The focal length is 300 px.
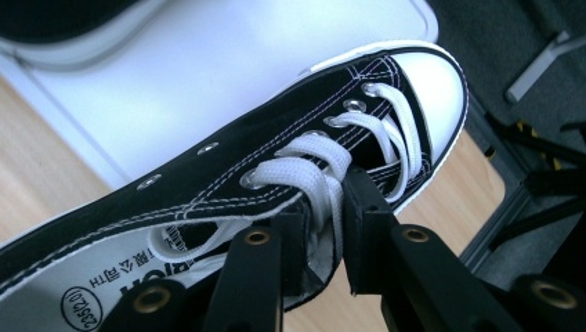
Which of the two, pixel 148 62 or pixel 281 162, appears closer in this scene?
pixel 281 162

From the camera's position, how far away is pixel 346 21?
0.712 feet

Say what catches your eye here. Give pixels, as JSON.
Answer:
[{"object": "white toe cap", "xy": [431, 83]}]

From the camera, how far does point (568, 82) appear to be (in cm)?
138.0

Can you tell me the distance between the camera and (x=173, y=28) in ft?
0.617

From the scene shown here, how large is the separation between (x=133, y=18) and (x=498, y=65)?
1514mm

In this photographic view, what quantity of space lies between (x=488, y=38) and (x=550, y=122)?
1.560 feet

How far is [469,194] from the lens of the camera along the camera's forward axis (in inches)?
15.91

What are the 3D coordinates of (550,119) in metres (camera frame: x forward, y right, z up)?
(1.334, 1.156, 0.206)

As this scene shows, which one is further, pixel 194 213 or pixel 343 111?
pixel 343 111

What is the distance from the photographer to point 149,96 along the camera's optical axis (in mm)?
181

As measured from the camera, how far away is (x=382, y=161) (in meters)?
0.140

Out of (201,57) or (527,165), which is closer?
(201,57)

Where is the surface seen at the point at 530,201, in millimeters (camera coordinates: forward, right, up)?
(1229, 980, -147)

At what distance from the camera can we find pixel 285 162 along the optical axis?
0.099 metres

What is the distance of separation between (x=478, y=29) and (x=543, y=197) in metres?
0.756

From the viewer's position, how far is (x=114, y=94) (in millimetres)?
178
